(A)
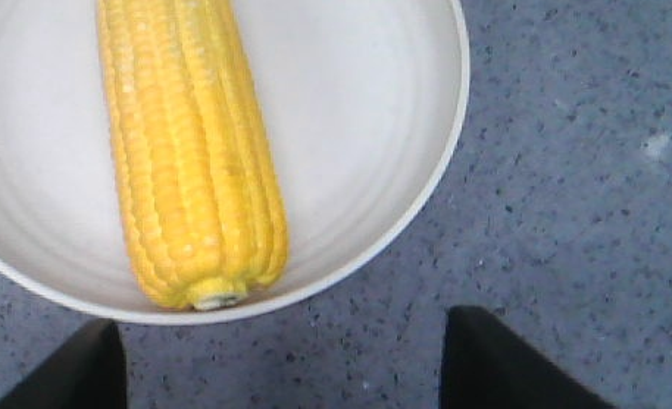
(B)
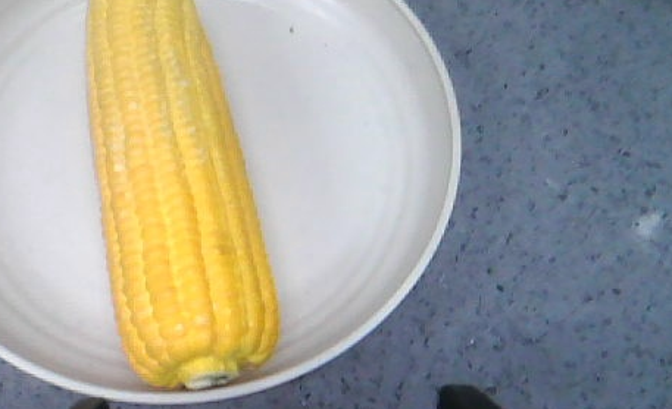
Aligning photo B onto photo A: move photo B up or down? Up
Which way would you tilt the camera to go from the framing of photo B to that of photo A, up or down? Down
